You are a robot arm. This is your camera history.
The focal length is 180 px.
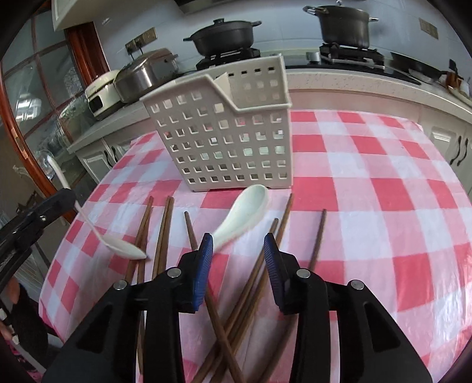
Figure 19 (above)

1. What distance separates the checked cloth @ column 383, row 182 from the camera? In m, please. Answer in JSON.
{"answer_m": 0.184}
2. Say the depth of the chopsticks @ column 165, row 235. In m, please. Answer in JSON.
{"answer_m": 0.208}
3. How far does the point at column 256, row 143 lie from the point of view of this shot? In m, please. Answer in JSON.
{"answer_m": 0.177}
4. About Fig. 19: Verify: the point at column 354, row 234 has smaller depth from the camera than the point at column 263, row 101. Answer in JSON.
{"answer": true}
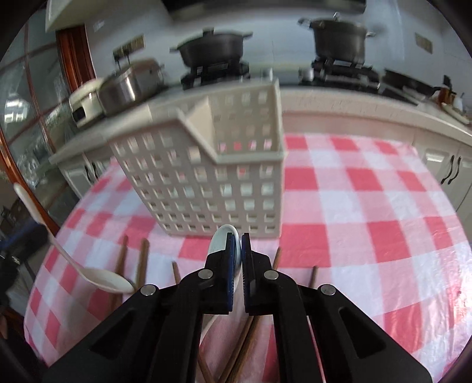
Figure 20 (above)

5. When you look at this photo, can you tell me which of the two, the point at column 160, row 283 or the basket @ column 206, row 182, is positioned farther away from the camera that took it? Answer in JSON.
{"answer": "point at column 160, row 283"}
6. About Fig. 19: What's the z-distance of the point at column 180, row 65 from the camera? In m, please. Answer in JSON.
{"answer_m": 0.828}
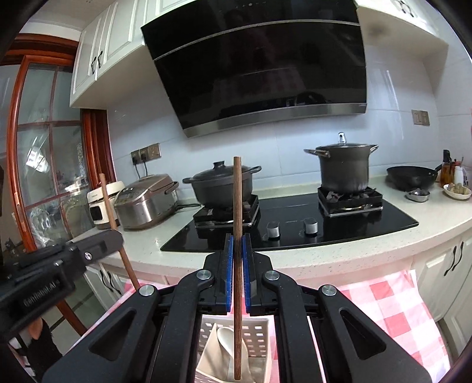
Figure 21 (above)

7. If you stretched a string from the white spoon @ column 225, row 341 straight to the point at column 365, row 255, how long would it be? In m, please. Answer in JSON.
{"answer_m": 0.324}
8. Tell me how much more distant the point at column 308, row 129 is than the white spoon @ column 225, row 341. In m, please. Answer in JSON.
{"answer_m": 0.623}
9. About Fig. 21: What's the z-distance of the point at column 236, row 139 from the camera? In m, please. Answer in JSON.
{"answer_m": 0.903}
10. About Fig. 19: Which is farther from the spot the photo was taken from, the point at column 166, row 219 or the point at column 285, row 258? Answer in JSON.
{"answer": "point at column 166, row 219"}
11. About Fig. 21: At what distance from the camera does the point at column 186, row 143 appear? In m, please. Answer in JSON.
{"answer_m": 0.968}
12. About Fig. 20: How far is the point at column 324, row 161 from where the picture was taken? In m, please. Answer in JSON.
{"answer_m": 0.285}
